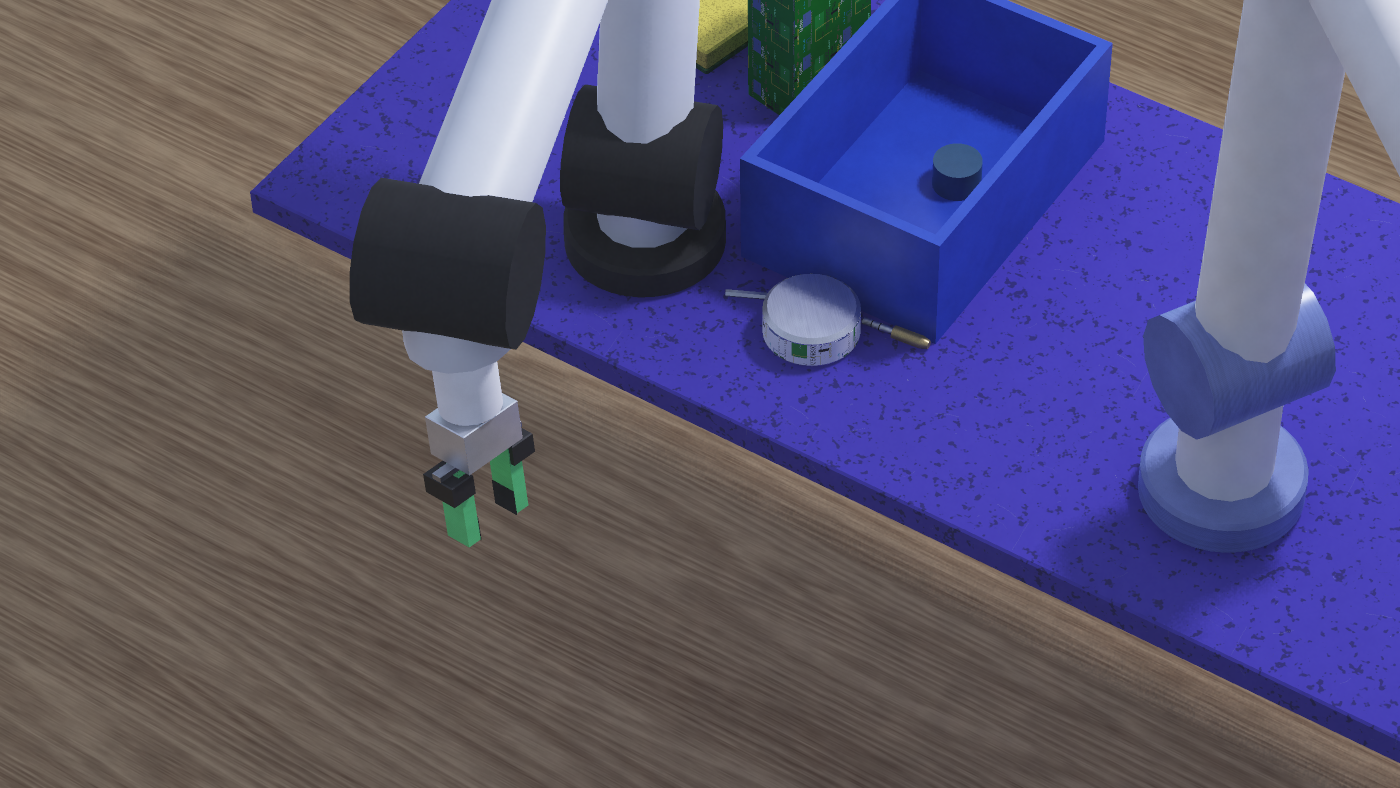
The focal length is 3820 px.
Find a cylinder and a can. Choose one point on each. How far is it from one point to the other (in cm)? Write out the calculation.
Cylinder: at (956, 171), depth ≈ 340.7 cm
Can: at (811, 319), depth ≈ 328.1 cm
Difference across the image ≈ 18.9 cm
Depth difference = 340.7 − 328.1 = 12.6 cm
Distance = √(difference across the image² + depth difference²) = √(18.9² + 12.6²) = 22.7 cm
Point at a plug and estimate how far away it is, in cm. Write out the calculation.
Position in the image: (900, 334)
Edge pixels: (862, 319), (929, 345)
Span in pixels = √((929 − 862)² + (345 − 319)²) = 72 px
Actual span ≈ 6.4 cm
Distance = focal length × actual span ÷ span in pixels = 3820 × 6.4 ÷ 72 = 339.6 cm
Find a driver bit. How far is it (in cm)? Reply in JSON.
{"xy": [745, 294], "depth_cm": 334.5}
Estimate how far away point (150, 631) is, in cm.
400.4
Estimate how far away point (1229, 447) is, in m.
3.088
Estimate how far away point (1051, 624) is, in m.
3.992
